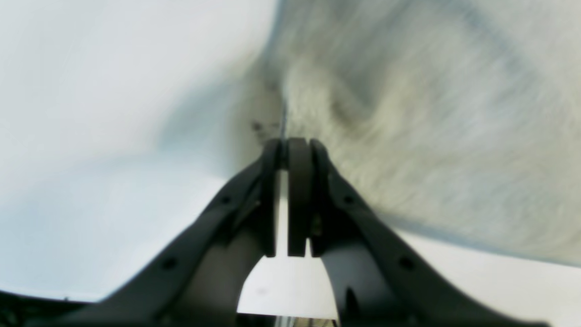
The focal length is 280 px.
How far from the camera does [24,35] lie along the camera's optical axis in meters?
0.131

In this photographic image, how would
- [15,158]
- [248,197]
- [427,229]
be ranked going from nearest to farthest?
1. [248,197]
2. [15,158]
3. [427,229]

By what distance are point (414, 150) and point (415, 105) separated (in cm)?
2.6

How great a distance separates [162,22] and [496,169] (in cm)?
22.2

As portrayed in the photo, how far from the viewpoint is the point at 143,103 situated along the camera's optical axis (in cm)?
14.3

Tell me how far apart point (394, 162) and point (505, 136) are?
84 mm

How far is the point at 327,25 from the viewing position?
15.3 cm

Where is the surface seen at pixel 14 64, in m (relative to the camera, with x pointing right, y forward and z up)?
(-0.130, 0.130, 0.047)

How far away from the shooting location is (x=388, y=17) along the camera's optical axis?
0.507 ft

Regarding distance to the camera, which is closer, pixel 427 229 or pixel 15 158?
pixel 15 158

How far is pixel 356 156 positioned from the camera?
0.519ft

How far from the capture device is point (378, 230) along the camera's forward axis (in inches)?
2.79

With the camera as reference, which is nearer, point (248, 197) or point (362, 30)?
point (248, 197)

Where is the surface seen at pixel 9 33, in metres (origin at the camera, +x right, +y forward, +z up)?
(-0.133, 0.130, 0.061)

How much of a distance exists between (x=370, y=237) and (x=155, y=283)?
0.050m

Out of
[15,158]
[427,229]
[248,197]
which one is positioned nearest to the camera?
[248,197]

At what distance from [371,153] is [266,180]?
3.51 inches

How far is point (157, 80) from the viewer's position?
14.5 centimetres

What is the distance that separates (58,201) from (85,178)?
16mm

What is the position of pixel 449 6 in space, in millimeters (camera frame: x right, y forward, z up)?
(93, 162, 91)

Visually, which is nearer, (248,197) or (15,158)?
(248,197)

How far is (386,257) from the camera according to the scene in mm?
62

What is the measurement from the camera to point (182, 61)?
0.489ft
